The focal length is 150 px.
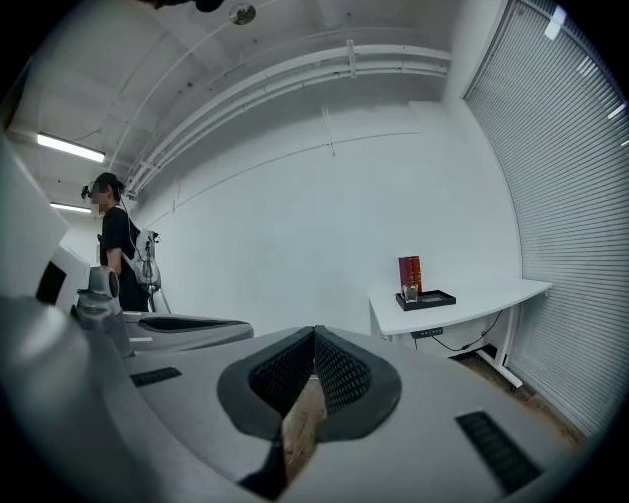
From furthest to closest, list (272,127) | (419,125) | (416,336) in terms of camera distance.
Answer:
1. (272,127)
2. (419,125)
3. (416,336)

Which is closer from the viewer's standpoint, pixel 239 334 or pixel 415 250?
pixel 239 334

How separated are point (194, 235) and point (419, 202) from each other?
94.68 inches

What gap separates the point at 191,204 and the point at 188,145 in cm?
76.5

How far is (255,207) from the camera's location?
137.0cm

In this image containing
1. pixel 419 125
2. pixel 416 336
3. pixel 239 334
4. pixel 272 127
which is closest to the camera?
pixel 239 334

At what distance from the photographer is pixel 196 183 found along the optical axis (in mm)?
1646

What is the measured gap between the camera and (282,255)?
1.28 m

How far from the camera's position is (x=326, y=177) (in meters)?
1.21

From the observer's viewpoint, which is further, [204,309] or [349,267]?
[204,309]

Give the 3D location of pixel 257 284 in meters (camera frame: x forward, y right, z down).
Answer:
(1.336, -0.529, 0.307)

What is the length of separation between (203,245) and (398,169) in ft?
7.02

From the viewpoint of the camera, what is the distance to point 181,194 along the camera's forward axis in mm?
1735

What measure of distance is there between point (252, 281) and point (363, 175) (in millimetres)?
1360

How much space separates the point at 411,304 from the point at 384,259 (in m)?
0.46

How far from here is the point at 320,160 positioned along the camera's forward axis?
122.6cm

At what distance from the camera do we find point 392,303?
822 mm

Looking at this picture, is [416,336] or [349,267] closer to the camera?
[416,336]

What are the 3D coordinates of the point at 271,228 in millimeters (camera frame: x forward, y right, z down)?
(1316, -385, -206)

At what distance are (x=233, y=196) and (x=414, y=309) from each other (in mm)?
1817

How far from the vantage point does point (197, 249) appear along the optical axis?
1571 mm

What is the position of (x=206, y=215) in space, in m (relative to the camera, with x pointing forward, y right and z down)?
(1.548, -1.283, -0.429)

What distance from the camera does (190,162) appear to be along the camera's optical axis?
5.694 ft
